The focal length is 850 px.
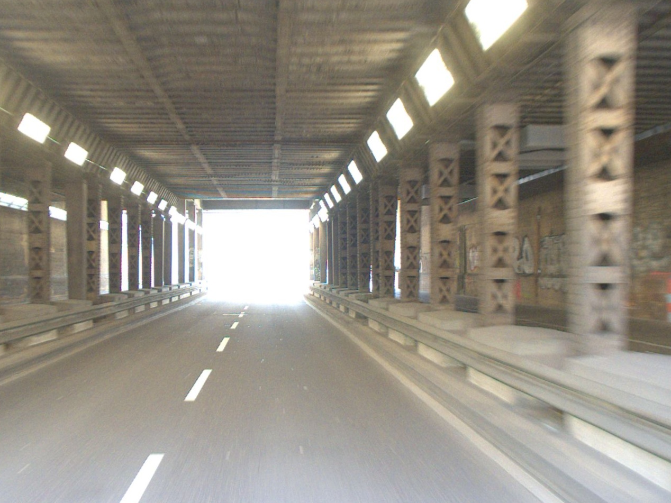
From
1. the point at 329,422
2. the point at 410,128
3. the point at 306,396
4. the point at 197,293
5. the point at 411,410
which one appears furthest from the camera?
the point at 197,293

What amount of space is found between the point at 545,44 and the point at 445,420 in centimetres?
423

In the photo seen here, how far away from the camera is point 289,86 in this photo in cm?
1568

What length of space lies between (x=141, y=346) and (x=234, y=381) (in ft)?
20.8

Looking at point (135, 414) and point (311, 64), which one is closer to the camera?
point (135, 414)

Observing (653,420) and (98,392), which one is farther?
(98,392)

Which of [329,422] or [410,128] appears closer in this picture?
[329,422]

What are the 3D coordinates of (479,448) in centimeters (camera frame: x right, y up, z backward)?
(125, -163, -745)

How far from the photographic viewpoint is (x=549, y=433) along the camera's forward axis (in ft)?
23.2

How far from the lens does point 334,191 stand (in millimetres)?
32559

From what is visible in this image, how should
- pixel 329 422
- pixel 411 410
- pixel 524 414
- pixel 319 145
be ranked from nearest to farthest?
pixel 524 414
pixel 329 422
pixel 411 410
pixel 319 145

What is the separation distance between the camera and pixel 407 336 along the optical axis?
15.6m

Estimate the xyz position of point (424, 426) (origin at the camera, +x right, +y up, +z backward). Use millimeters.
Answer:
(873, -1648, -8466)

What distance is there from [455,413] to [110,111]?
444 inches

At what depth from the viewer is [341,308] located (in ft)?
95.0

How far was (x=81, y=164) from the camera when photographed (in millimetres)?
20272

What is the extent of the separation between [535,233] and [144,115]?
621 inches

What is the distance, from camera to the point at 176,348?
16466 mm

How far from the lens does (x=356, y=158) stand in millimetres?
24526

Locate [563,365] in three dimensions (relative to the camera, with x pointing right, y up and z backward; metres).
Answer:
(2.27, -1.09, -8.65)

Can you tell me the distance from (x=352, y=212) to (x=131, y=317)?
907 cm

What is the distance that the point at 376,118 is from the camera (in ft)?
63.4

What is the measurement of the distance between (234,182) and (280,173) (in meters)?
3.69
